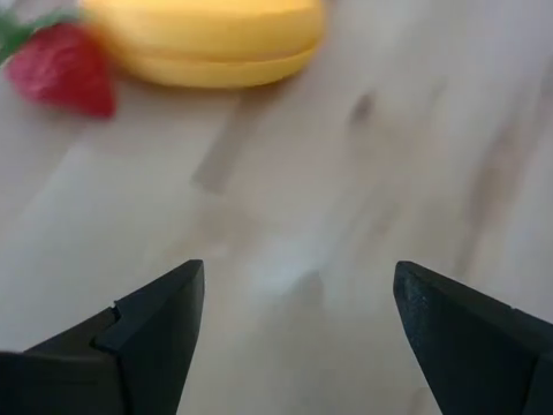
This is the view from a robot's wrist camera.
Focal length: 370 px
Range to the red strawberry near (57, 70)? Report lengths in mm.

115

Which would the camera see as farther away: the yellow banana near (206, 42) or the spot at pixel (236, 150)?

spot at pixel (236, 150)

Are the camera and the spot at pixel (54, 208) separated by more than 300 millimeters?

no

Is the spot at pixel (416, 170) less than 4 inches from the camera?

no

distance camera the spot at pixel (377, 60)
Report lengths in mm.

173

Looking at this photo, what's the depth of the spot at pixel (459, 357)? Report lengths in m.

0.077

